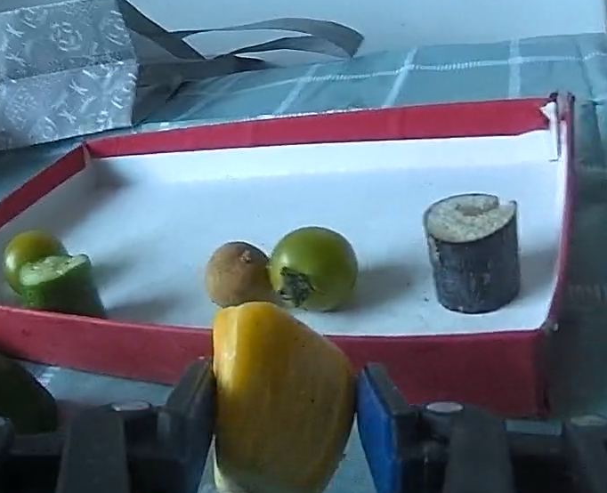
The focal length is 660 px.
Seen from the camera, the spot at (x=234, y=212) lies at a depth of 36.1cm.
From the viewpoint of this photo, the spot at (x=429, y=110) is 34.7cm away.
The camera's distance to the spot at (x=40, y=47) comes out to 53.2cm.
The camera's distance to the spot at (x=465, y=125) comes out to 34.1cm.
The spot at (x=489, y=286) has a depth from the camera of 23.4cm.
